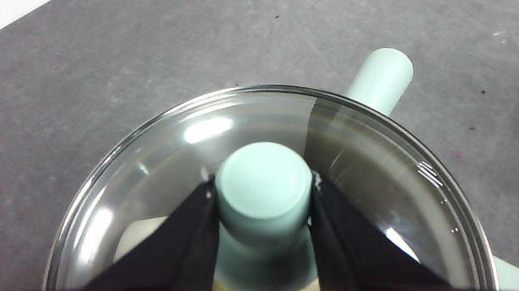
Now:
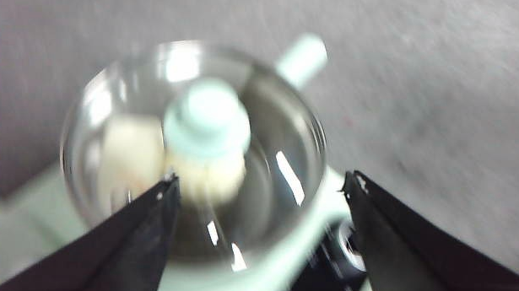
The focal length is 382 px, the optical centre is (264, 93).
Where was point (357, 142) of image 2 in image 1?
[475, 180]
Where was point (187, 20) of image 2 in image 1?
[226, 64]
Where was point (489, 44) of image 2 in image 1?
out of view
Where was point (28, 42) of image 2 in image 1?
[51, 124]
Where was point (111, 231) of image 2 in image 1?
on the gripper
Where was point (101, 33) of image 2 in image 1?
[131, 98]
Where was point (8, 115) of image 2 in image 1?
[31, 217]
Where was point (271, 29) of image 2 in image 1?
[325, 55]
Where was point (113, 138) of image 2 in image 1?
hidden
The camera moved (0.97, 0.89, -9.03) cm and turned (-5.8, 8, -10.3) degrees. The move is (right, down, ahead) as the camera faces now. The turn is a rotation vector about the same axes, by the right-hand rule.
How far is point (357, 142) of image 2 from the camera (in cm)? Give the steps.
In image 1: (475, 180)
Lens distortion: small
With the camera's turn undone = (475, 180) rotated by (5.8, -8, 10.3) degrees = (393, 165)
Shift in x = 393 - 357 = 36 px
Pixels from centre = 393 - 264 = 129 px
Depth = (focal length · move right - pixels from centre · move ahead) / shift = (382 · 0.97 - 129 · (-9.03)) / 36 = (370.54 - (-1164.87)) / 36 = 1535.41 / 36 = 42.7 cm
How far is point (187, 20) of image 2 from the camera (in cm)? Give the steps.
In image 1: (226, 64)
Lens distortion: small
With the camera's turn undone = (226, 64) rotated by (5.8, -8, 10.3) degrees = (180, 12)
Shift in y = 12 - 20 = -8 px, too small to triangulate
Depth ≈ 49.3 cm
